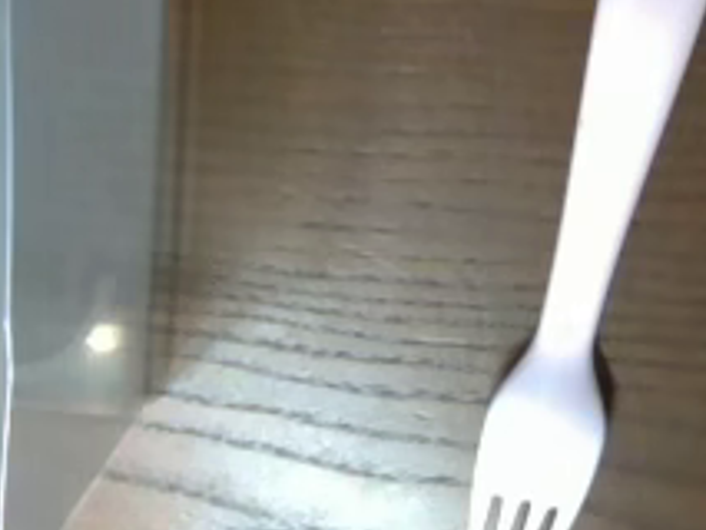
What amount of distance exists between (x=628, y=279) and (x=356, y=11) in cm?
7.9

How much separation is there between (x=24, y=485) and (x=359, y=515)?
7.8cm

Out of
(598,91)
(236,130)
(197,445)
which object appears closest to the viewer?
(598,91)

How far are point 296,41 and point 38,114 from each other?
0.06 m

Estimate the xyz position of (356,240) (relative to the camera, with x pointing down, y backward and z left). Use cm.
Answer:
(-0.5, -23.0, -0.1)

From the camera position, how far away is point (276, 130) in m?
0.23

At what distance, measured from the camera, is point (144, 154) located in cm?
23.3

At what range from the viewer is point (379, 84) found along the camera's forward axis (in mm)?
220

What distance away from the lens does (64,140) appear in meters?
0.23

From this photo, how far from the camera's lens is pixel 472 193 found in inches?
8.77

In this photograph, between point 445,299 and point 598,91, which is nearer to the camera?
point 598,91

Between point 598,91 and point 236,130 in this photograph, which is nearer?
point 598,91

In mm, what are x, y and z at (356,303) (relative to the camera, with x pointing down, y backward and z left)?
(8, -234, -2)

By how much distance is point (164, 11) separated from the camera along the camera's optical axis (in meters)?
0.22

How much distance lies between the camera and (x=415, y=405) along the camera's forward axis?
0.24m

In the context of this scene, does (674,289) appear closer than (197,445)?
Yes

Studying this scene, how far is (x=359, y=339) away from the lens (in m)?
0.24

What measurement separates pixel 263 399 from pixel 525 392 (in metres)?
0.06

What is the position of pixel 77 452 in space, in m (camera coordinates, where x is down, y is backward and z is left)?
(0.042, -0.255, 0.061)

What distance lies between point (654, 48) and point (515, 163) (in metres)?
0.04

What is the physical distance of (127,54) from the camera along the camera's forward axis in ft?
0.75

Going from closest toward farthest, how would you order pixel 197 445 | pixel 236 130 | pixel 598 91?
pixel 598 91 < pixel 236 130 < pixel 197 445
